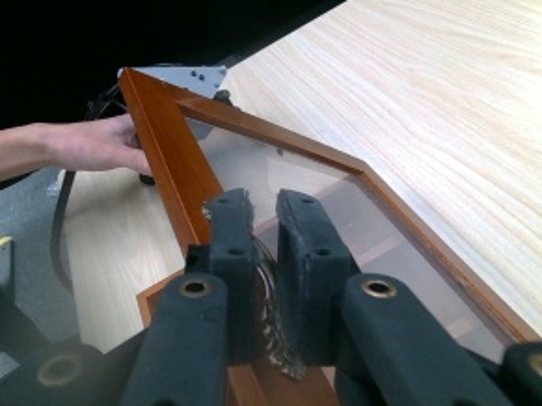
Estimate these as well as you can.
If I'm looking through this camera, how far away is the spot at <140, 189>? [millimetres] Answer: 460 millimetres
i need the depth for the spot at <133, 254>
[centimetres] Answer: 40 centimetres
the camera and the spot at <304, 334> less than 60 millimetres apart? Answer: no
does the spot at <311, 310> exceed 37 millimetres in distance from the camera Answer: yes
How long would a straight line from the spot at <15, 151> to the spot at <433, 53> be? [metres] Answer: 0.45 metres
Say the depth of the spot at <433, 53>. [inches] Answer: 18 inches
